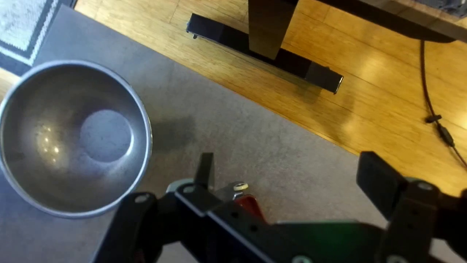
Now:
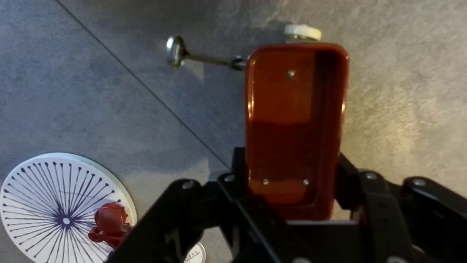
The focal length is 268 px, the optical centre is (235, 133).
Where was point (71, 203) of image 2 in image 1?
out of view
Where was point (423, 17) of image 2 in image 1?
[275, 167]
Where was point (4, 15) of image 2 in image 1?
[109, 217]
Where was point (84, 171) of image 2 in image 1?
out of view
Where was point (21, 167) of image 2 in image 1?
out of view
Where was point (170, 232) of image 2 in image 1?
on the gripper
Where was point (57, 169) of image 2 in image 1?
out of view
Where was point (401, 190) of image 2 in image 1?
on the gripper
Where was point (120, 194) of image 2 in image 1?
out of view
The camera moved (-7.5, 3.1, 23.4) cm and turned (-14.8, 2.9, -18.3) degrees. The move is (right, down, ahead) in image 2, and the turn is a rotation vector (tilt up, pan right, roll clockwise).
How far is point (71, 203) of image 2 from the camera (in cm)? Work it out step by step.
Match in image 1: out of view, so can't triangulate
Estimated depth ≈ 20.5 cm
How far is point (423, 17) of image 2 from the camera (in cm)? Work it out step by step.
Match in image 1: (275, 167)
Lens distortion: small
Without the rotation = (275, 167) rotated by (14.8, -2.9, 18.3) degrees = (260, 107)
Shift in x = 260 − 423 = -163 px
Pixels from centre = 260 − 235 = 25 px
Depth = (focal length × move right − pixels from centre × move ahead) ÷ shift = (268 × (-7.5) − 25 × 23.4) ÷ (-163) = (-2010 − 585) ÷ (-163) = -2595 ÷ (-163) = 15.9 cm
